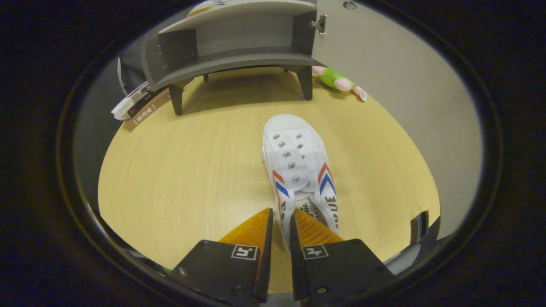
The distance of the surface at x=247, y=149 from the shoe near x=298, y=170 is about 0.11 metres.
The z-distance from the camera to the shoe near x=298, y=170 is 0.16 metres.
Measured in 3D, the distance from the surface at x=383, y=115 to the surface at x=336, y=91 is 0.19 metres.
The photo places the surface at x=252, y=232 at a depth of 0.10 metres.
The depth of the surface at x=336, y=91 minus the depth of the surface at x=381, y=221 comes out to 0.24 metres.
